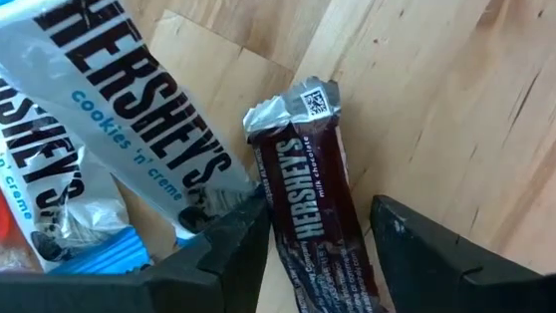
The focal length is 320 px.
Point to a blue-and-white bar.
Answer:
(134, 113)

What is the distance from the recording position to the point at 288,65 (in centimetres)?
8.4

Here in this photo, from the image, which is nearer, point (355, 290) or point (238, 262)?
point (238, 262)

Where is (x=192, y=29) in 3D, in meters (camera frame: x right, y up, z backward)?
(-0.022, 0.032, -0.083)

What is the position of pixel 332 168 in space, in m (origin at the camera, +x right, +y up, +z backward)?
(0.014, -0.003, -0.082)

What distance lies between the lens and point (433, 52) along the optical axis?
83mm

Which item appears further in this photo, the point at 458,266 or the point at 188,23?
the point at 188,23

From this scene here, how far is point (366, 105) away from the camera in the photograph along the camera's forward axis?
86 millimetres

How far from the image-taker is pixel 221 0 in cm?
8.1

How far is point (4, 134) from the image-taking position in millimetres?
77

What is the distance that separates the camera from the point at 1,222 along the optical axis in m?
0.092

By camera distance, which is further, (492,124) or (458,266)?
(492,124)

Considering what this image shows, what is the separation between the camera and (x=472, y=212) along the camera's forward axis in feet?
0.303

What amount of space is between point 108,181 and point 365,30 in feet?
0.247

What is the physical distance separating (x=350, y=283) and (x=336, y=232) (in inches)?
0.63

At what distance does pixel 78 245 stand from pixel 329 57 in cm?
7.9

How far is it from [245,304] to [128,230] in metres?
0.036

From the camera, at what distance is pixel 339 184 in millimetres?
83

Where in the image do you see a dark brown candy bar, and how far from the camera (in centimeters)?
(318, 227), 8.5 centimeters
